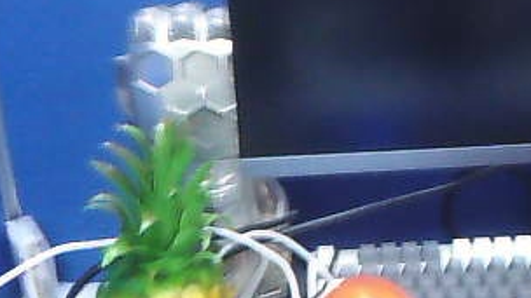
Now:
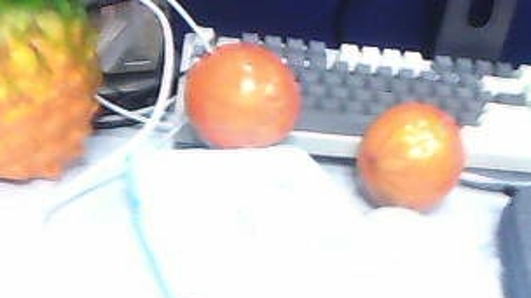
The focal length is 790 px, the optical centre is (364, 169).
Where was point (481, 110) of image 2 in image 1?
out of view
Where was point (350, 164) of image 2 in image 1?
out of view
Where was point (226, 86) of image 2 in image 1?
out of view
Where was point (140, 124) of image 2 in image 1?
out of view
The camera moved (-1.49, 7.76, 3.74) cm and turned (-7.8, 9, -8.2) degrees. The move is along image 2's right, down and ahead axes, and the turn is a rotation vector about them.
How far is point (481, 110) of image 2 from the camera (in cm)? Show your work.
In image 1: out of view, so can't triangulate
Depth by eye ~ 64.7 cm
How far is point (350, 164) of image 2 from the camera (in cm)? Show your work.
In image 1: out of view, so can't triangulate
Depth by eye ~ 60.5 cm
